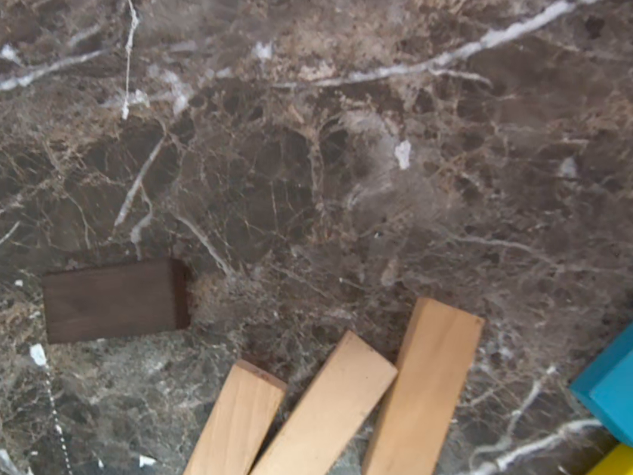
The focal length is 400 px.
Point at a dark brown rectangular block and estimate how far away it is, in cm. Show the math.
Position in the image: (116, 300)
Opposite edges: (44, 310), (189, 291)
Size in the image = sqrt((189 - 44)^2 + (310 - 291)^2) = 146 px
Real size ≈ 6.3 cm
Depth = focal length * real size / size in the image = 400 * 6.3 / 146 = 17.3 cm
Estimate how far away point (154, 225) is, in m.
0.187
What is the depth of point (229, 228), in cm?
18.3
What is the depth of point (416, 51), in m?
0.175
